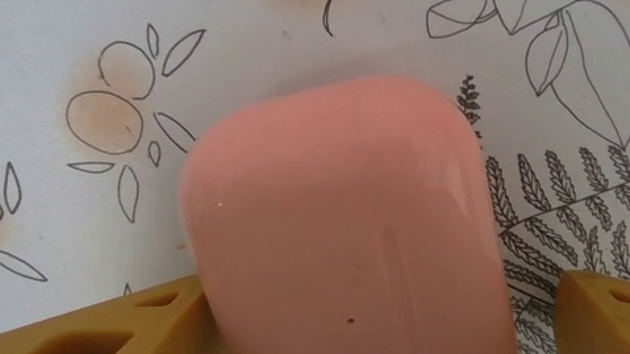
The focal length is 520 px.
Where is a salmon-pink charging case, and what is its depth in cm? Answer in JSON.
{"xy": [337, 209], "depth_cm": 6.7}
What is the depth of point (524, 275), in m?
0.093
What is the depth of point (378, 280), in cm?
6.9
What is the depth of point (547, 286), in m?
0.093
